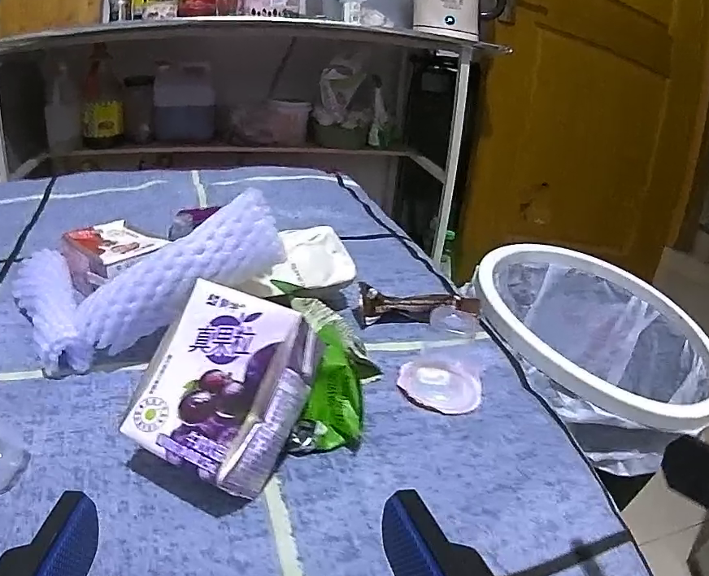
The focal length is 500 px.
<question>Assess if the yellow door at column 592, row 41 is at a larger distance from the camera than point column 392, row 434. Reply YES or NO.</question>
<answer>YES.</answer>
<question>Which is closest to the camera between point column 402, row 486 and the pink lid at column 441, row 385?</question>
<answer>point column 402, row 486</answer>
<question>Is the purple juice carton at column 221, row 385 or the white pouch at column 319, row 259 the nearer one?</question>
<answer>purple juice carton</answer>
